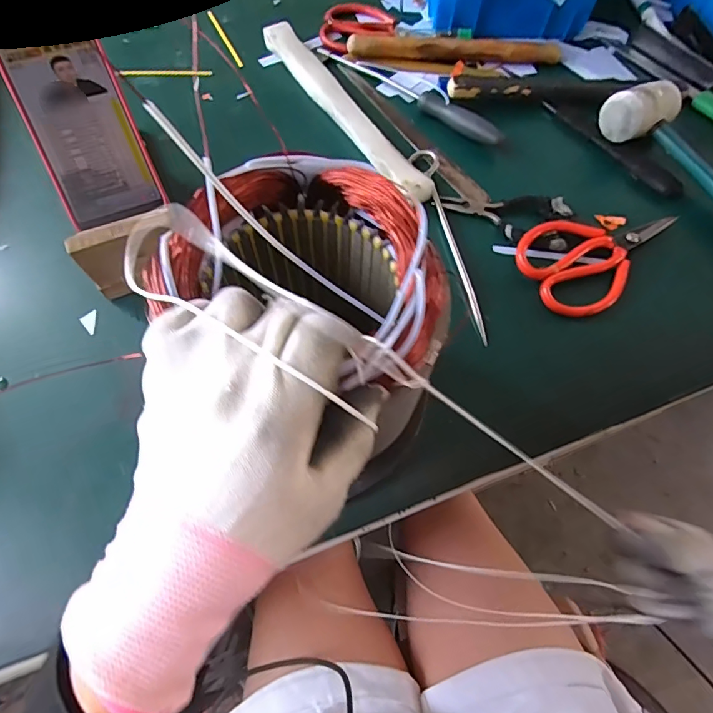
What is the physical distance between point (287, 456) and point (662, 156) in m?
0.51

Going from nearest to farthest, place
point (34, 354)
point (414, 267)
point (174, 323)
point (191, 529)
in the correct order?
point (191, 529) → point (174, 323) → point (414, 267) → point (34, 354)

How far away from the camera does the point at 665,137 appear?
45.7cm

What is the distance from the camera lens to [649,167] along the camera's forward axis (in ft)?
1.54

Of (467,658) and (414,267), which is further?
(467,658)

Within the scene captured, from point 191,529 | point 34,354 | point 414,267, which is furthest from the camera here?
point 34,354

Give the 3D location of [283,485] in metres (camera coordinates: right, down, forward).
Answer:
(-0.026, 0.046, 0.165)

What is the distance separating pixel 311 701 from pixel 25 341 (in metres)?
0.40

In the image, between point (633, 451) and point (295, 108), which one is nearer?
point (295, 108)

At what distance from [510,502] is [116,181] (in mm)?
978

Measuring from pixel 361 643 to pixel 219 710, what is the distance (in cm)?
15.3

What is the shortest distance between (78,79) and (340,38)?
0.32 meters

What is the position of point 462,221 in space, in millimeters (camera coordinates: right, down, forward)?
(100, -128, 437)

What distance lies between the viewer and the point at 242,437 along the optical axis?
0.16m

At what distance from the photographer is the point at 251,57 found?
0.54m

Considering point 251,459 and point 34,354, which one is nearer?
point 251,459

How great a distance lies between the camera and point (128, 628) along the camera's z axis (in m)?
0.15

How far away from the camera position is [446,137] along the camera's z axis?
50.2 centimetres

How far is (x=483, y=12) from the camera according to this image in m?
0.52

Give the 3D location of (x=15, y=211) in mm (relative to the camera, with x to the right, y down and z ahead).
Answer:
(-325, -138, 439)

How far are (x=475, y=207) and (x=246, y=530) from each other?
0.38 m

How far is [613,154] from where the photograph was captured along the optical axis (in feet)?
1.56

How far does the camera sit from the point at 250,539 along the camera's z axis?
0.16 m
